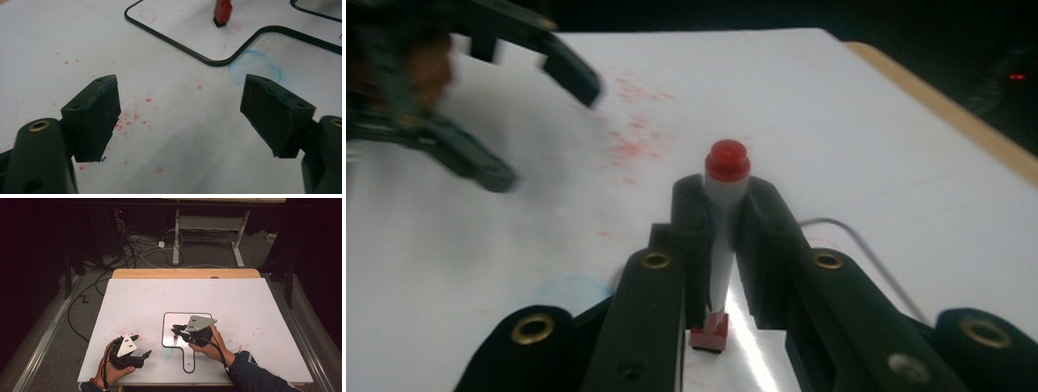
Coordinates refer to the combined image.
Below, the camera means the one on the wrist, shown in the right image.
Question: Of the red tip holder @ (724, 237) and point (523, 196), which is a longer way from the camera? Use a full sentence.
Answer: Between the red tip holder @ (724, 237) and point (523, 196), the one lying at greater depth is point (523, 196).

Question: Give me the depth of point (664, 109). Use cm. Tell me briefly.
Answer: The estimated depth of point (664, 109) from the camera is 30.0cm.

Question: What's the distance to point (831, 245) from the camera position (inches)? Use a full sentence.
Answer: Seen from the camera, point (831, 245) lies at a depth of 8.8in.

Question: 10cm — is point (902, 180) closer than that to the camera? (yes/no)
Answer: no

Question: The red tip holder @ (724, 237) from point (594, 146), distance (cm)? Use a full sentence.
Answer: Measured point to point, the red tip holder @ (724, 237) and point (594, 146) are 18.3cm apart.

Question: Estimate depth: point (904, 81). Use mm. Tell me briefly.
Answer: Looking through the camera, point (904, 81) is about 462mm away.

